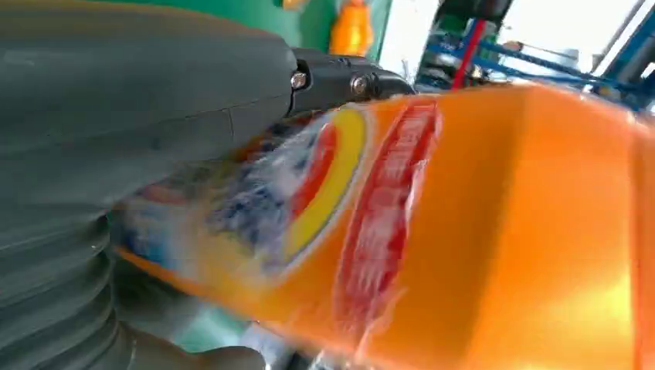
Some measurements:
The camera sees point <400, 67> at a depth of 92.3 centimeters.
